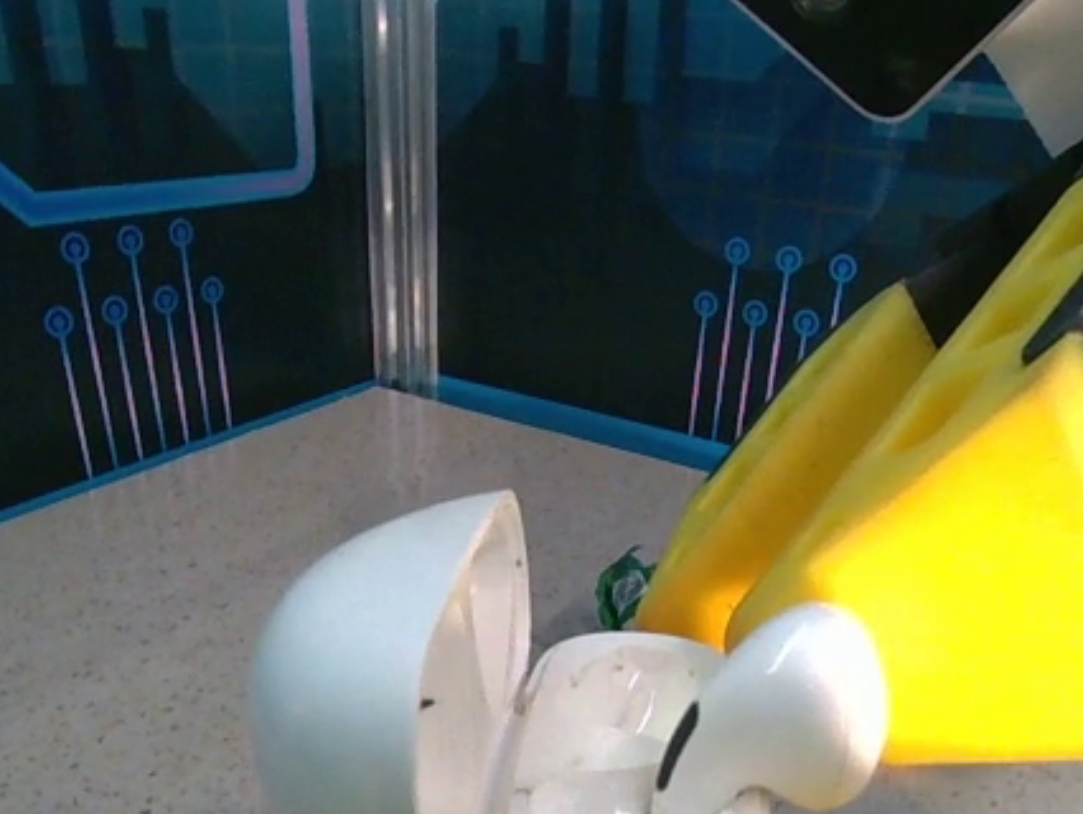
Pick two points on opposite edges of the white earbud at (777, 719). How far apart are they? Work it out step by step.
Actual span ≈ 1.5 cm
Edges: (665, 756), (882, 686)
Span in pixels = √((882 − 665)² + (756 − 686)²) = 228 px
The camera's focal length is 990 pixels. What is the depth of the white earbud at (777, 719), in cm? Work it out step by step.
Depth = focal length × actual span ÷ span in pixels = 990 × 1.5 ÷ 228 = 6.5 cm
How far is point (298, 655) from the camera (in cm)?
6.4
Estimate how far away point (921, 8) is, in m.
0.130
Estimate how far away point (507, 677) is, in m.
0.086
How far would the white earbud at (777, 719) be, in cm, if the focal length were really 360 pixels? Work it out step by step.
Depth = focal length × actual span ÷ span in pixels = 360 × 1.5 ÷ 228 = 2.4 cm
